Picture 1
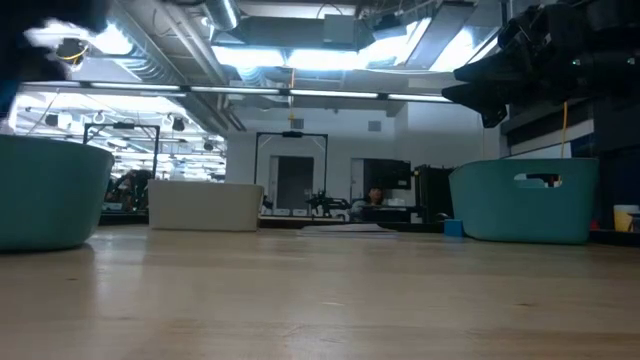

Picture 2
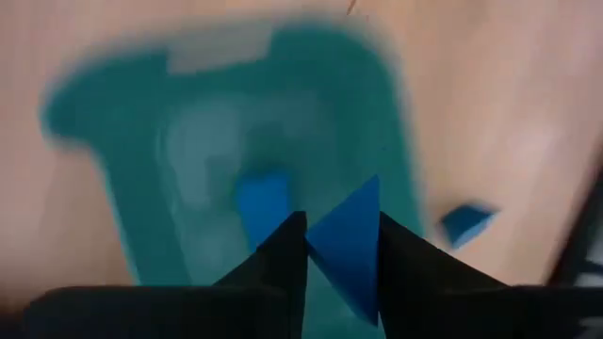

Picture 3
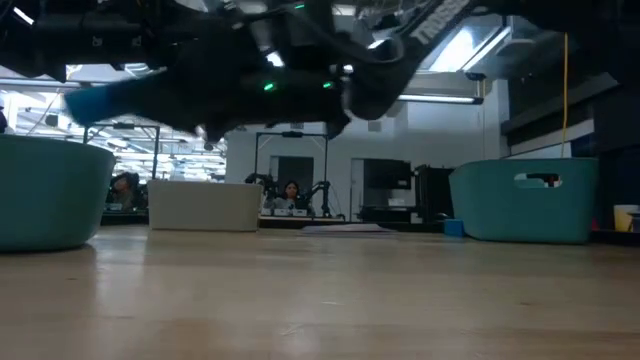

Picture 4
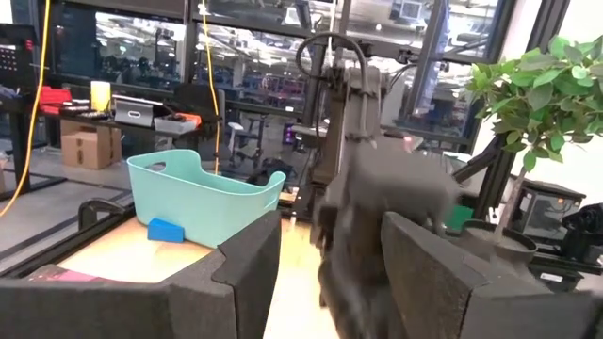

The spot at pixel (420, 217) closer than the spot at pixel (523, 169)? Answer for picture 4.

Yes.

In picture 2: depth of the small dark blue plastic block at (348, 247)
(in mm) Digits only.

80

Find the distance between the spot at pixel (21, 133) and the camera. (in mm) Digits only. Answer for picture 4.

2097

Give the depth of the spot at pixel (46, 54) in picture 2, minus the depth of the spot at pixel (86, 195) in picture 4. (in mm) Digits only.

-2315

